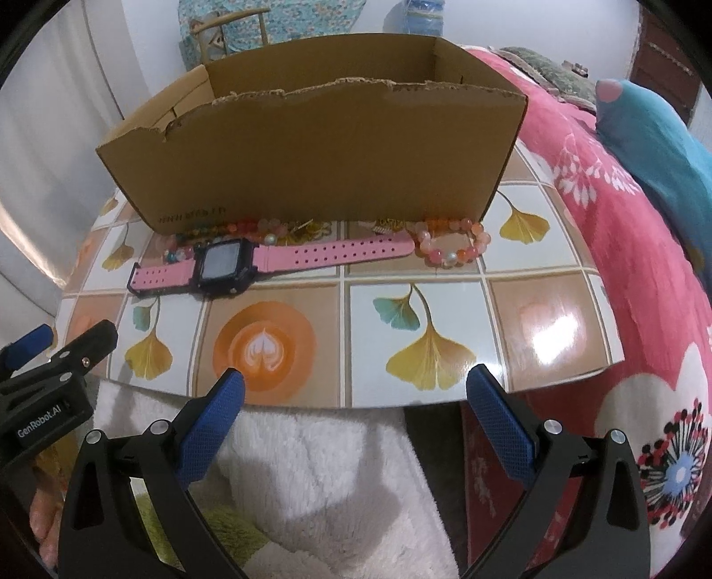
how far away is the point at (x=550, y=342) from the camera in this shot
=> 0.145 m from the camera.
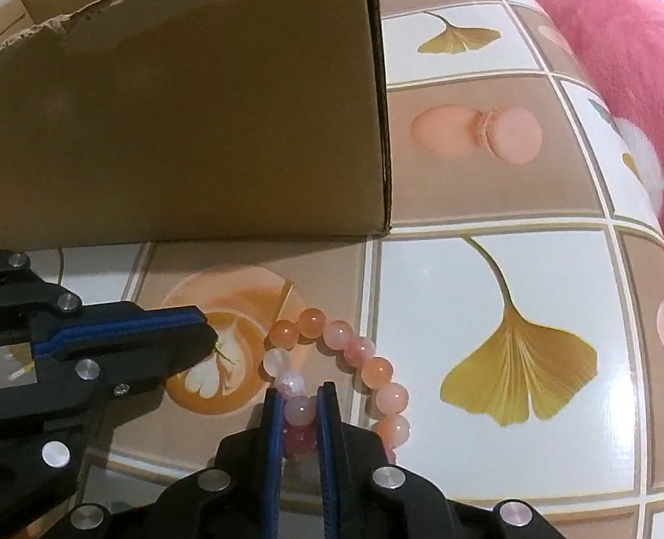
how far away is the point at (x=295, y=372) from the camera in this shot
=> 0.131 m from the camera.
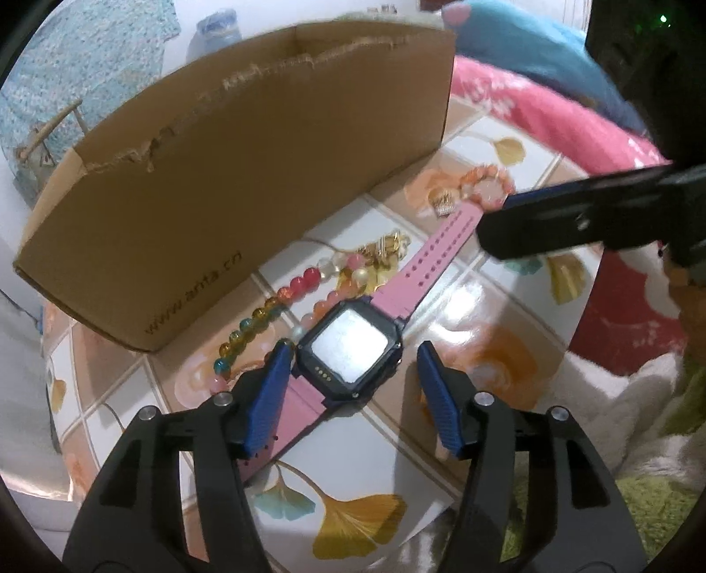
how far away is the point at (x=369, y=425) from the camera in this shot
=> 0.113 m from the camera.
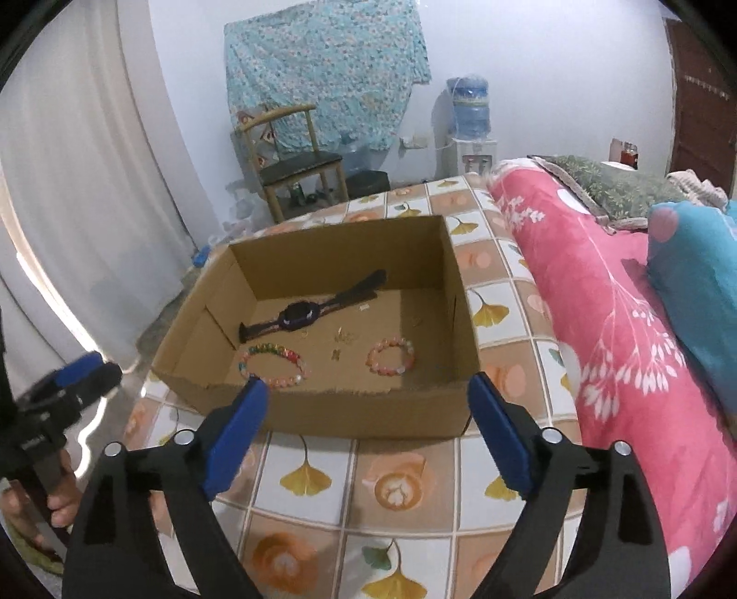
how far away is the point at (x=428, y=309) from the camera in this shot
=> 0.355 m from the camera.
